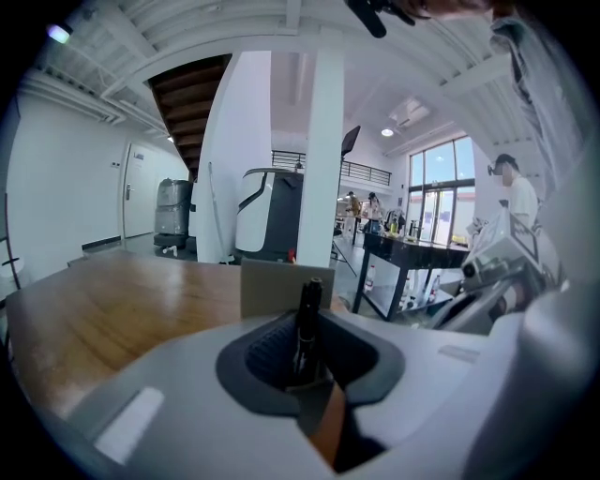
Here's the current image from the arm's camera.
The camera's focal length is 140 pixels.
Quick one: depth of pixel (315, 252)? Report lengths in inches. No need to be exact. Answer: 35 in or so.
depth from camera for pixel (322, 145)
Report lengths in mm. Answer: Approximately 782 mm.
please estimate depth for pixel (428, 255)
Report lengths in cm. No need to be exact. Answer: 66 cm, roughly.
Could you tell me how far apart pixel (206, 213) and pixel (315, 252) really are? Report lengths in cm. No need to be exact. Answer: About 90 cm.
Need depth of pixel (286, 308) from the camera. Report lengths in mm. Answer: Approximately 118 mm.
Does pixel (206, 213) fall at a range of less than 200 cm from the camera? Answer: yep
